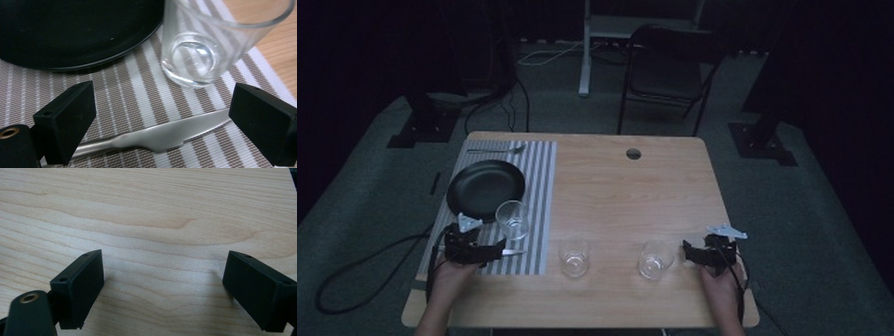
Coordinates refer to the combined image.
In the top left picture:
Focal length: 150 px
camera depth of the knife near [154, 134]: 12.6 centimetres
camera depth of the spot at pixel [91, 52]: 14.6 centimetres
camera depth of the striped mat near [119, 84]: 15.0 centimetres
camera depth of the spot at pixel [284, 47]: 17.7 centimetres
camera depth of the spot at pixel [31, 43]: 15.5 centimetres
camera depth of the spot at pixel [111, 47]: 14.5 centimetres
